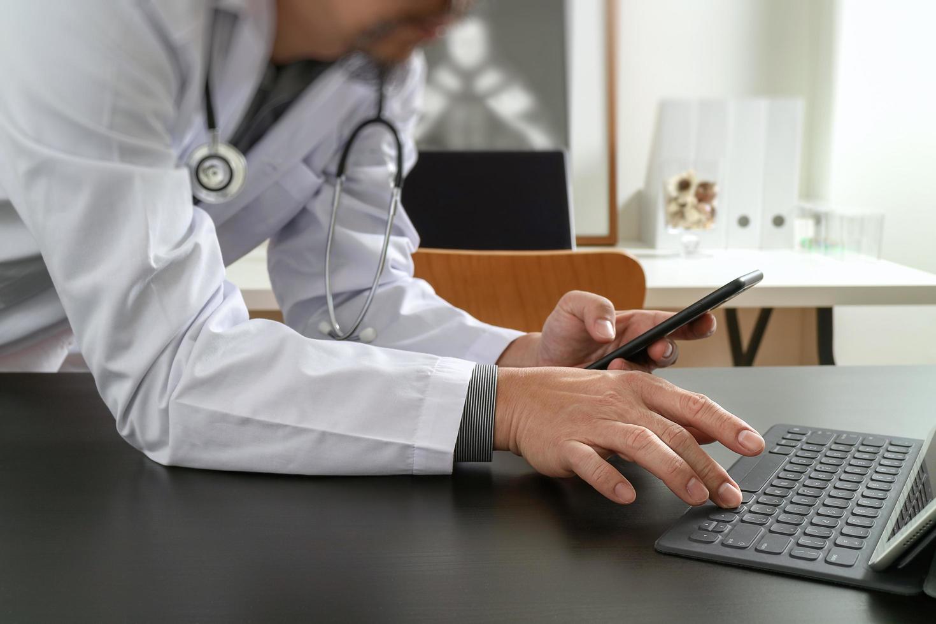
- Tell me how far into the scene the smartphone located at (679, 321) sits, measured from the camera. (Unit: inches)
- 43.0 inches
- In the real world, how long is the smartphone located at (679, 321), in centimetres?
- 16.3 centimetres
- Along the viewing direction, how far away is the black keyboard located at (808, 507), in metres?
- 0.968 metres
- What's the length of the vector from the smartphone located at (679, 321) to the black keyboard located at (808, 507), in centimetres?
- 19.8 centimetres
